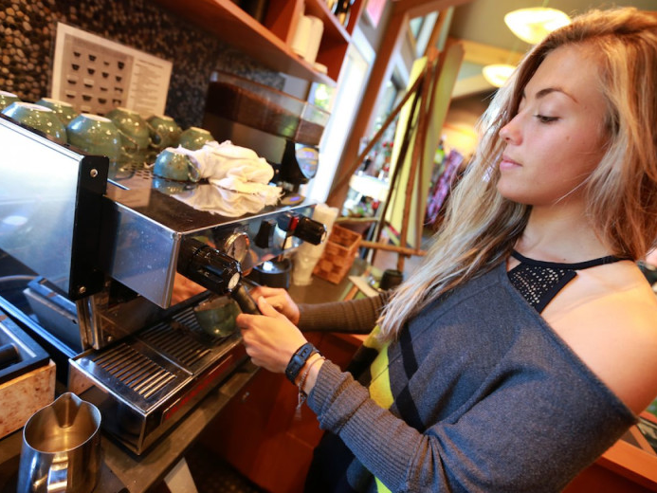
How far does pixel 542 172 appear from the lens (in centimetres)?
58

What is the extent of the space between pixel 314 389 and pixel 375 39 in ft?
8.42

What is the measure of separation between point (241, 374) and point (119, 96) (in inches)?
34.0

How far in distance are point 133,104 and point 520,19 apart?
2.93 m

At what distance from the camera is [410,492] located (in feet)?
1.71

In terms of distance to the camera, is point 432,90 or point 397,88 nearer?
point 432,90

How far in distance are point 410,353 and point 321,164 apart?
263 centimetres

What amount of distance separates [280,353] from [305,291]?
0.73 m

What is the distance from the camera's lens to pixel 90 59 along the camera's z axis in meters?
0.88

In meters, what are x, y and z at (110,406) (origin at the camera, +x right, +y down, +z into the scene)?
(-0.36, 0.27, 0.57)

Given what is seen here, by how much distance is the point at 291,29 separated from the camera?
3.61ft

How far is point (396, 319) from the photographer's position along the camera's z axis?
0.79 metres

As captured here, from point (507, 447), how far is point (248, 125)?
1042 millimetres

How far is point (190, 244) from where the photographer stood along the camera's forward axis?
0.49 meters

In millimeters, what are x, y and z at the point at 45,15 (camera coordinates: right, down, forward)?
(-629, -512, 756)

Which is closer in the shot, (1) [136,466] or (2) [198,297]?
(1) [136,466]

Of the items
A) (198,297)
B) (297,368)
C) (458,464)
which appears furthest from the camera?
(198,297)

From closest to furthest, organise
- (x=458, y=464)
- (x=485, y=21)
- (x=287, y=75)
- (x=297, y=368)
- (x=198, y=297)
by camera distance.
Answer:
(x=458, y=464) < (x=297, y=368) < (x=198, y=297) < (x=287, y=75) < (x=485, y=21)

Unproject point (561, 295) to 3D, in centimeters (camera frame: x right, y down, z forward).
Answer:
(35, 7, 55)

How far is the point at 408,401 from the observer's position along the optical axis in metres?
0.67

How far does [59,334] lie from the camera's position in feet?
2.01

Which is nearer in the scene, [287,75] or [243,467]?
[243,467]

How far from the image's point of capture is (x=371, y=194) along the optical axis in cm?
228
